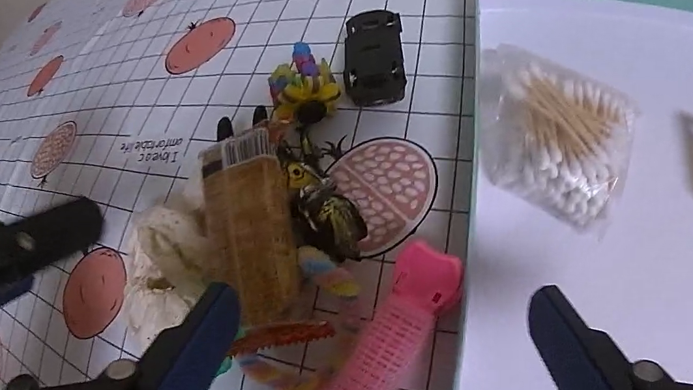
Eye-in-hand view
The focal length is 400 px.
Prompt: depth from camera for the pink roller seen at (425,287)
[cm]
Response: 15.1 centimetres.

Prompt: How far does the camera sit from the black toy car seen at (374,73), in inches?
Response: It's roughly 8.3 inches from the lens.

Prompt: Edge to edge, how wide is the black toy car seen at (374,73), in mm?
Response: Looks like 34 millimetres.

